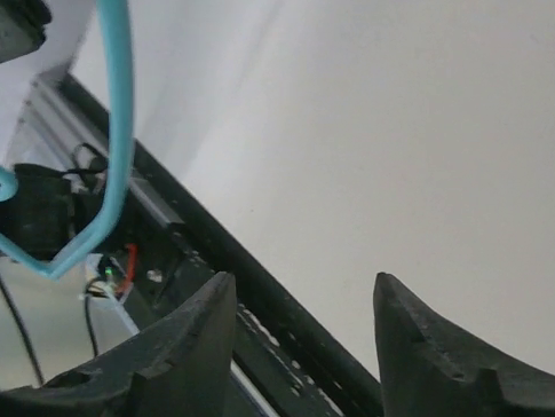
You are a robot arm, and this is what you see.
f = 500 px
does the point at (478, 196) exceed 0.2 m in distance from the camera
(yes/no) Yes
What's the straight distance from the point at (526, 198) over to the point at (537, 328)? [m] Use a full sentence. The distance from the point at (526, 198) to the point at (537, 328) is 0.082 m.
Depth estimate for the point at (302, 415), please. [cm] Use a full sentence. In this image, the depth of the point at (302, 415) is roughly 39.8 cm.
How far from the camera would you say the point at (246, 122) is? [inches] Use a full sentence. From the viewpoint of this photo, the point at (246, 122) is 18.3 in away.
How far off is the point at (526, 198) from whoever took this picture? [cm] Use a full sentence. Along the camera's viewing axis, the point at (526, 198) is 30.6 cm out.
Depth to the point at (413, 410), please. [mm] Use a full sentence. Measured from the camera, the point at (413, 410) is 91 mm away.
